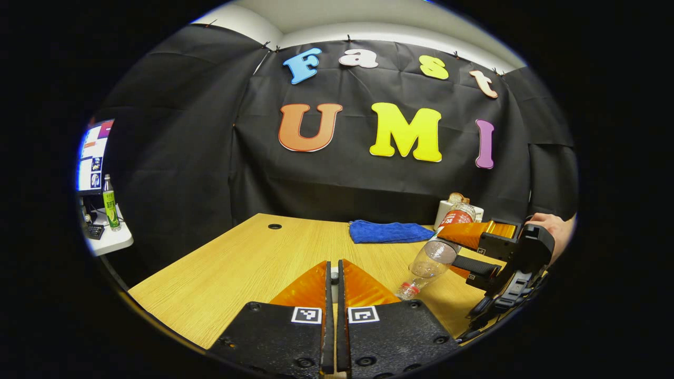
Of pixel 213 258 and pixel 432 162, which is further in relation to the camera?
pixel 432 162

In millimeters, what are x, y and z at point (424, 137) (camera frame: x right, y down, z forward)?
(377, -266, 610)

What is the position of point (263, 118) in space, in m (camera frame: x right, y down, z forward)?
(-0.351, -0.398, 0.674)

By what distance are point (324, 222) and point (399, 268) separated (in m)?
0.374

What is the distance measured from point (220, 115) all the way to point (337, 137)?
577 mm

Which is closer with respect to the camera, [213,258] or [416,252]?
[213,258]

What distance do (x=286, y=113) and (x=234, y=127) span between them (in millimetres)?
273

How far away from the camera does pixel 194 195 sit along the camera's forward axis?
1.627ft

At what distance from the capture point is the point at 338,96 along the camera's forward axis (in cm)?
66.5

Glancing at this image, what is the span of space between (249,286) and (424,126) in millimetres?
844

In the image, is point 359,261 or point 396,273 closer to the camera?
point 396,273

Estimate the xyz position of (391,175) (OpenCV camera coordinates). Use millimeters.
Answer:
(222, -76, 644)

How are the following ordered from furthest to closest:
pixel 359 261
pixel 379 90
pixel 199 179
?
pixel 379 90, pixel 199 179, pixel 359 261

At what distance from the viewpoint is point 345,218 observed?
26.84 inches

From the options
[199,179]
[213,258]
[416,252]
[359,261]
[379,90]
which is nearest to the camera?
[213,258]

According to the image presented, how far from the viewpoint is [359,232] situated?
539 mm

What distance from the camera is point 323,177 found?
668 millimetres

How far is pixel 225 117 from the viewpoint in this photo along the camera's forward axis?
58.5 centimetres

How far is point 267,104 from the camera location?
2.212 feet

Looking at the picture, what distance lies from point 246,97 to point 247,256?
2.813 ft

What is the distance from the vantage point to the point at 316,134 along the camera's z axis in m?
0.676

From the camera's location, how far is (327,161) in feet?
2.195

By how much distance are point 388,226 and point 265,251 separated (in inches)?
17.61
